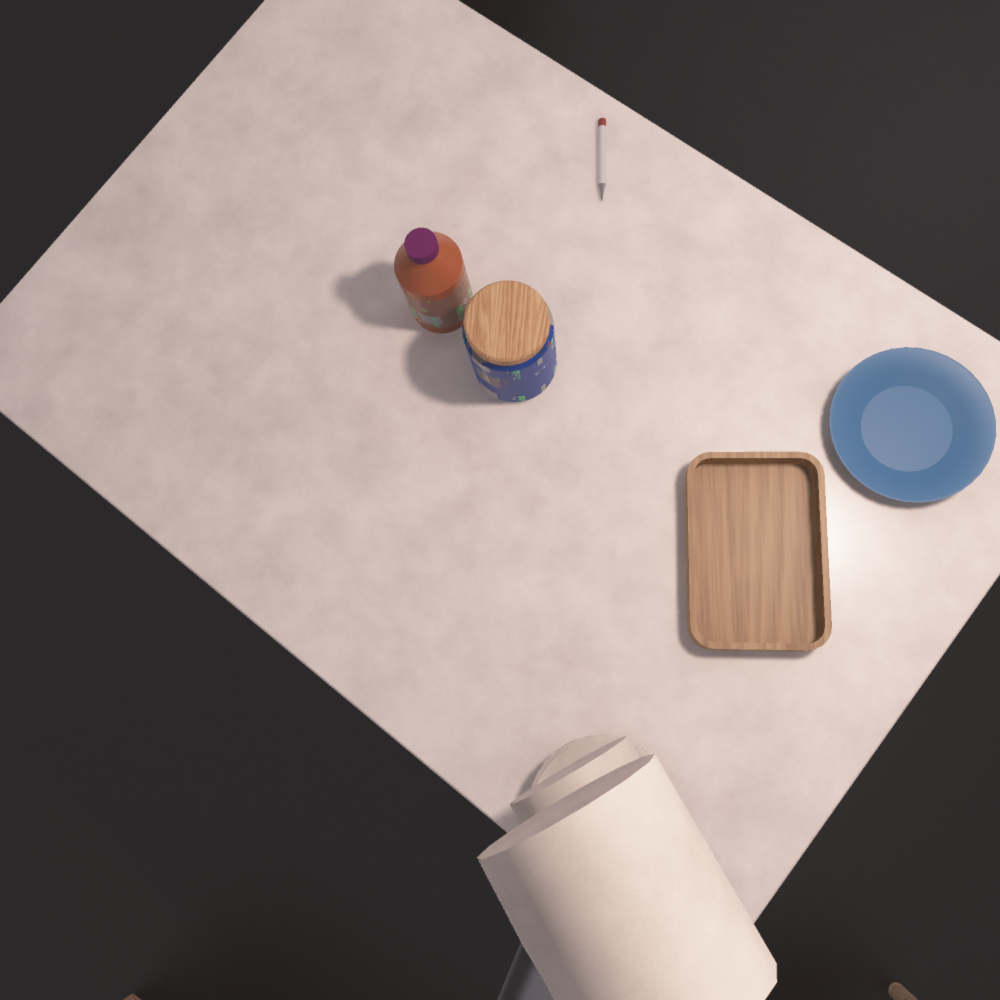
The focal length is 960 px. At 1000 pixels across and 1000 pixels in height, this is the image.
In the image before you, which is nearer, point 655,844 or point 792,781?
point 655,844

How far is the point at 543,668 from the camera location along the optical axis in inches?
36.11

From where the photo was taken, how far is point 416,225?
102.0cm

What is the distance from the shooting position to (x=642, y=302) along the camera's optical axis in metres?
0.981

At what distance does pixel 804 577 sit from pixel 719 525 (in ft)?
0.304

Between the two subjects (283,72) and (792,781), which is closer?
(792,781)

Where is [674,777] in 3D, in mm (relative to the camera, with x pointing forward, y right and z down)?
(887, 162, 257)

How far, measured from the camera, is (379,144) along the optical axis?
104.3cm

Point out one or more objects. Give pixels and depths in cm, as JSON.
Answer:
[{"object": "tray", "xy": [757, 552], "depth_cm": 91.8}, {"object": "jar", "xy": [510, 340], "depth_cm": 85.8}]

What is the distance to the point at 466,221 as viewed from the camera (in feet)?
3.333

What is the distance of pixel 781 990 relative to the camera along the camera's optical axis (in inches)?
67.15

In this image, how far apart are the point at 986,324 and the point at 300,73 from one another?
1.465 meters

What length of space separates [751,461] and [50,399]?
0.730 m

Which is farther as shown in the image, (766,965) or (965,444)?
(965,444)

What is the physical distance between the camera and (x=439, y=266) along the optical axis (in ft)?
2.896

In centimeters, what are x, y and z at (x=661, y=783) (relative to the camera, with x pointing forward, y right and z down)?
(46.1, 7.8, 13.7)

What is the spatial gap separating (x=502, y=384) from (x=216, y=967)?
4.691 ft

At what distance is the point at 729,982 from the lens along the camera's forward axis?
423 millimetres
